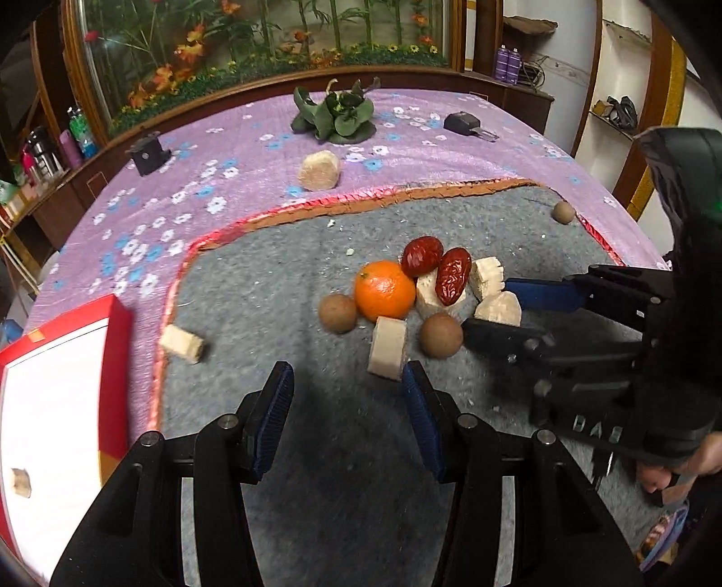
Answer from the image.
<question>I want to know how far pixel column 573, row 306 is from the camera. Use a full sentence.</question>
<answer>Seen from the camera, pixel column 573, row 306 lies at a depth of 12.3 centimeters.</answer>
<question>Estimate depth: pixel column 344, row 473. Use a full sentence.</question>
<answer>Pixel column 344, row 473 appears at a camera distance of 11.2 centimeters.</answer>
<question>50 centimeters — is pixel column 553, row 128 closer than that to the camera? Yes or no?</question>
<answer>No</answer>
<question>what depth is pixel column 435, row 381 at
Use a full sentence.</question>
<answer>Pixel column 435, row 381 appears at a camera distance of 13.7 centimeters.</answer>
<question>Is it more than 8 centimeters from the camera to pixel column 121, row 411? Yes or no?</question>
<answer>Yes</answer>
